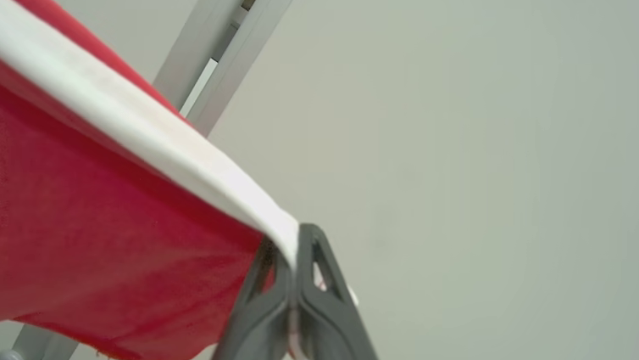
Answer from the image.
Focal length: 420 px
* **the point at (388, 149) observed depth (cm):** 46.3
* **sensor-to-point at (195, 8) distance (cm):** 44.3
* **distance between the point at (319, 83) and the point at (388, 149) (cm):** 10.2
